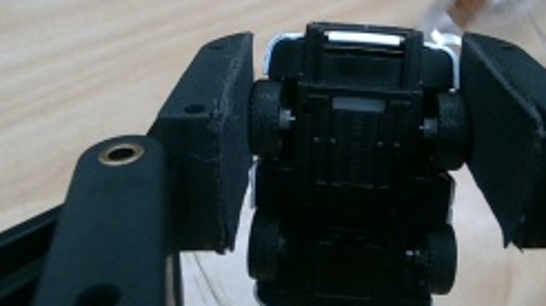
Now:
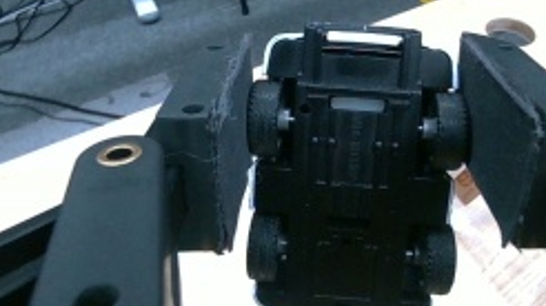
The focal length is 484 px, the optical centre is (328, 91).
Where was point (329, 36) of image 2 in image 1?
moved
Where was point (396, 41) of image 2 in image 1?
moved
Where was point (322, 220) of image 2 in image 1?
moved
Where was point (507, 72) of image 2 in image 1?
on the gripper
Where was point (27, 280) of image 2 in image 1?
on the gripper
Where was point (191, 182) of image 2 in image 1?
on the gripper
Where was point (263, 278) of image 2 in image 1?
on the gripper
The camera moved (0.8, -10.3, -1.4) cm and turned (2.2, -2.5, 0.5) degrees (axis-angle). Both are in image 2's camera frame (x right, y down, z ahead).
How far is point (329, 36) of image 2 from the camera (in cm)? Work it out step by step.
Same point in image 1: it moved, so can't triangulate
Estimated depth ≈ 10.7 cm
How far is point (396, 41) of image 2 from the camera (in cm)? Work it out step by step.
Same point in image 1: it moved, so can't triangulate
Estimated depth ≈ 10.7 cm
